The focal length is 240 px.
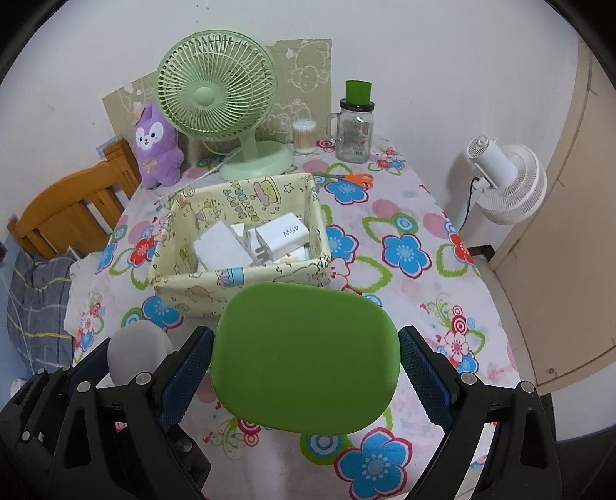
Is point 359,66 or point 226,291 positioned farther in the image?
point 359,66

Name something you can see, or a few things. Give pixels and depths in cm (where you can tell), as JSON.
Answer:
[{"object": "yellow cartoon-print fabric box", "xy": [269, 277]}, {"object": "white floor fan", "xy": [504, 184]}, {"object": "flat green rounded case", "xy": [304, 355], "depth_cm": 10.1}]

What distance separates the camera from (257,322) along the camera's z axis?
0.107 meters

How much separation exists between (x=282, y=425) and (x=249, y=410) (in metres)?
0.017

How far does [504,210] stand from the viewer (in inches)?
19.61

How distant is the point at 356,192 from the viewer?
1.417 feet

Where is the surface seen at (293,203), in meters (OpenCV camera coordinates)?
(-0.019, -0.087, 0.339)

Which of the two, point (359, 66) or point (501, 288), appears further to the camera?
point (501, 288)

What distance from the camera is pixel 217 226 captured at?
28.7 centimetres

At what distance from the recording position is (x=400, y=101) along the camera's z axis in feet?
1.632

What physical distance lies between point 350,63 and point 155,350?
2.105 ft

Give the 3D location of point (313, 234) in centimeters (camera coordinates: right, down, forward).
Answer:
(0.8, -3.3, 27.0)

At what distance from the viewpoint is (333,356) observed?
101 mm

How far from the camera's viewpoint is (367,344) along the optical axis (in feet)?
0.341

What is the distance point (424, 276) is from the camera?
0.318 meters

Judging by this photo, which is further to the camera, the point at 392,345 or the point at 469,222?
the point at 469,222

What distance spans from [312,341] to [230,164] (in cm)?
49.4

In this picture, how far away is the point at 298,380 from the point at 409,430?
0.210 metres
